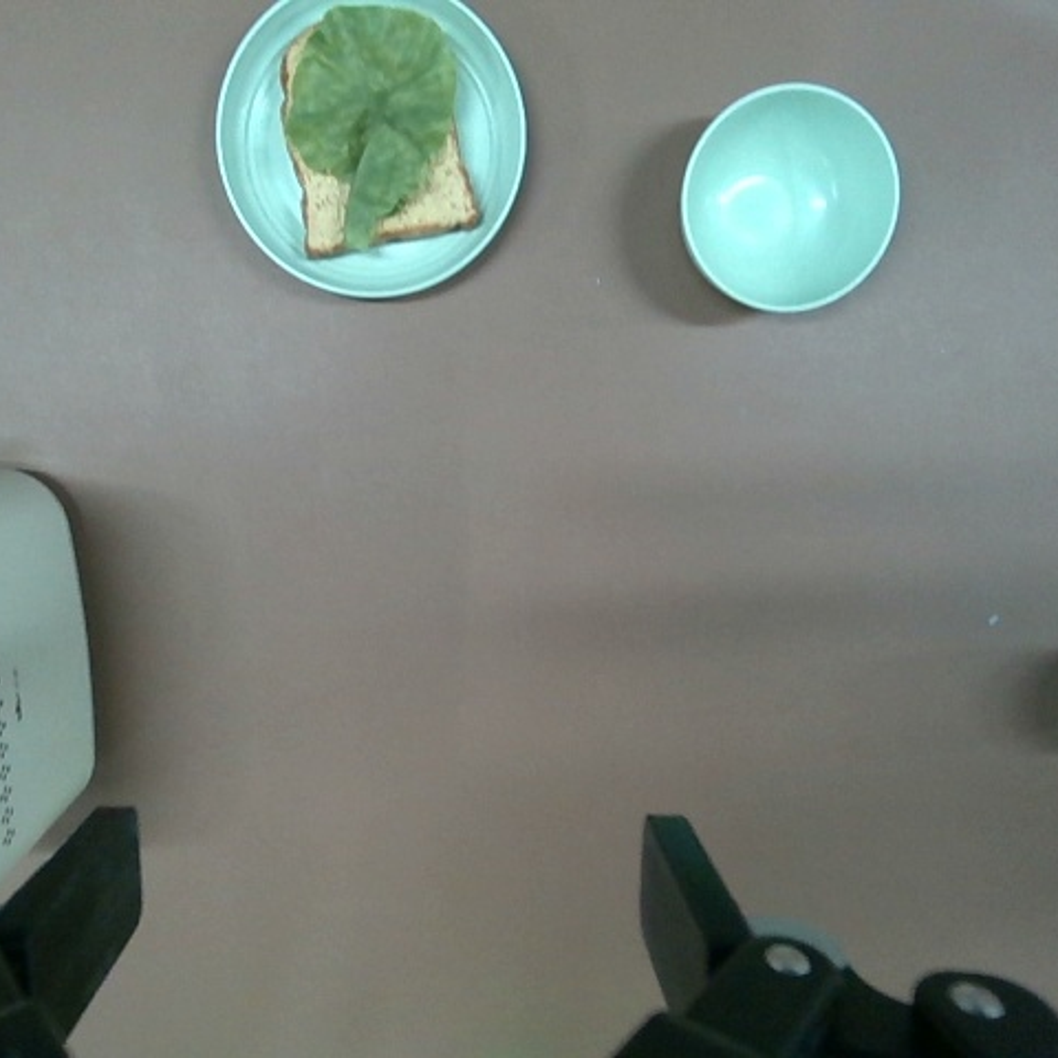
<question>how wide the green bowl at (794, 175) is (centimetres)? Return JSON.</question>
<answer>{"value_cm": 13.2}</answer>
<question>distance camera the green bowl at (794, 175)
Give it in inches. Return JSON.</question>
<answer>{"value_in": 22.0}</answer>
